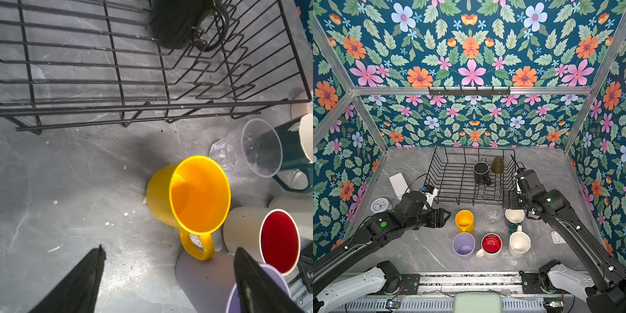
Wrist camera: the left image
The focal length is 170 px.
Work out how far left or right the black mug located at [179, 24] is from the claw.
2.0 cm right
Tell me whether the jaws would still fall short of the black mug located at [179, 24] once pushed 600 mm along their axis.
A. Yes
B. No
B.
